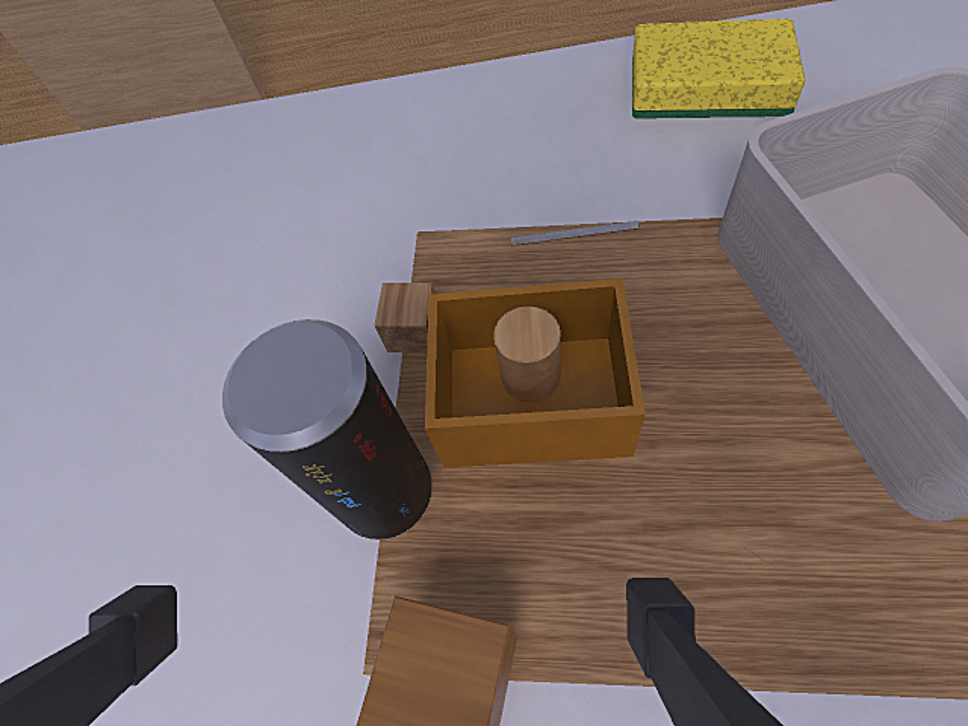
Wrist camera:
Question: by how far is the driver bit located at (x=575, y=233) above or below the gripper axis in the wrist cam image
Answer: 13.9 centimetres up

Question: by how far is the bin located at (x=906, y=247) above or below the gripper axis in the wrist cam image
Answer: 12.4 centimetres up

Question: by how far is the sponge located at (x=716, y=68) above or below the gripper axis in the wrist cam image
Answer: 26.1 centimetres up

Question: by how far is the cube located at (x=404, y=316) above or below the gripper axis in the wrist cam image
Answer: 8.0 centimetres up

